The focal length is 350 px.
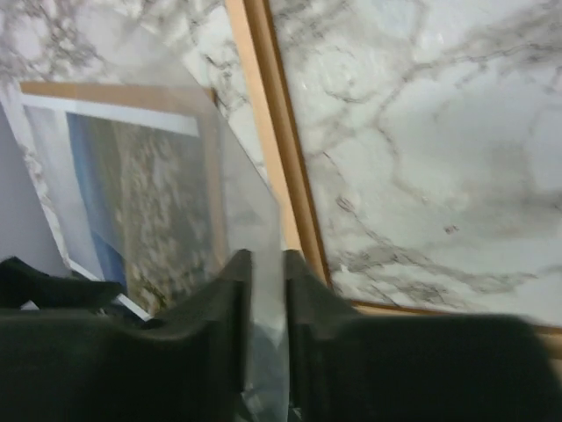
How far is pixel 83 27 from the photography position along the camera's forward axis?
36.0 cm

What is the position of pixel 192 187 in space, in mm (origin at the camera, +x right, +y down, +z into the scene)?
(-86, -24, 327)

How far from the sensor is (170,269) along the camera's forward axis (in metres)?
0.402

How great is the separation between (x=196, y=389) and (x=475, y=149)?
0.178 metres

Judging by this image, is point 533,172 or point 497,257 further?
point 497,257

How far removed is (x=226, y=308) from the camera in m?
0.092

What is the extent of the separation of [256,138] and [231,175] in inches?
1.76

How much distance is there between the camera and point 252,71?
22.4 centimetres

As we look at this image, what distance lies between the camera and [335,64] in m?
0.210

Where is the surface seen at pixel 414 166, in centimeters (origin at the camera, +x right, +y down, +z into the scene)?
(7.7, -2.7, 20.1)

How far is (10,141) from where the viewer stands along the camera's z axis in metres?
0.622

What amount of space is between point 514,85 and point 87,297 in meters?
0.401

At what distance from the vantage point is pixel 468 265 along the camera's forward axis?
20.1cm

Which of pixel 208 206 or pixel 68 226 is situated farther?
pixel 68 226

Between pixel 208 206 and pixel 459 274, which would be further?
pixel 208 206

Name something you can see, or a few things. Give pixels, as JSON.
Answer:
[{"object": "clear sheet", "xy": [241, 176]}]

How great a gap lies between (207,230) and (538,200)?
0.261 m

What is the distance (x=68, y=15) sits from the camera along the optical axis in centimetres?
36.9
